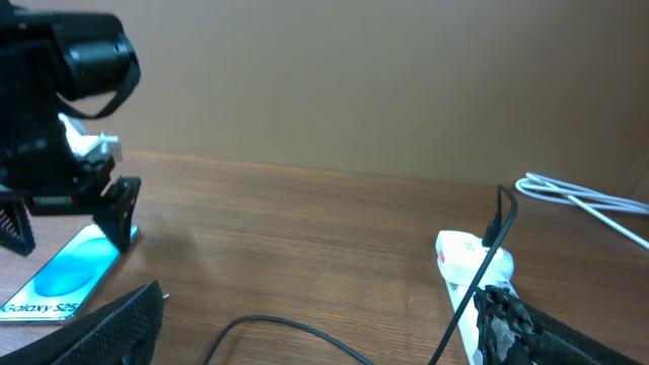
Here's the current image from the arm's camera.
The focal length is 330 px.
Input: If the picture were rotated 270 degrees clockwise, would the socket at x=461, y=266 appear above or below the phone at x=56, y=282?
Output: above
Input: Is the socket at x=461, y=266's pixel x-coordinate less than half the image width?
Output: no
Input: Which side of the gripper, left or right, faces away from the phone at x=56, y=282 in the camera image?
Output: right
